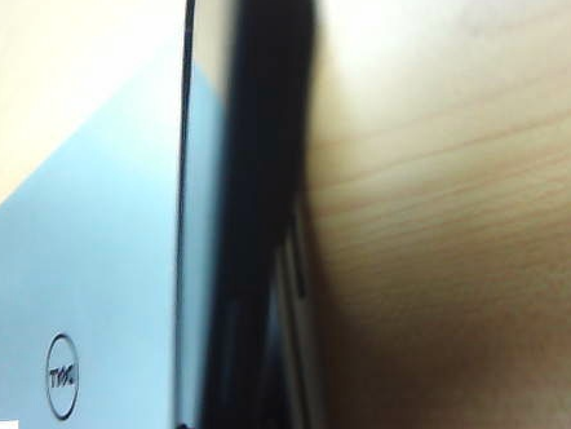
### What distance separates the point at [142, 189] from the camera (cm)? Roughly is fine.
Around 20 centimetres.

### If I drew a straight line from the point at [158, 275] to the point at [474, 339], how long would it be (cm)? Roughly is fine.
Around 10 centimetres.

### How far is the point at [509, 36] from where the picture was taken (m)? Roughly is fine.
Around 0.13 metres.

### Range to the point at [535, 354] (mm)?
Around 123 millimetres.

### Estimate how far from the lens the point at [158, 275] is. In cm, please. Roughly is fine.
Around 19 centimetres.

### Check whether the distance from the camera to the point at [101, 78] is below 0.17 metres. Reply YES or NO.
NO.

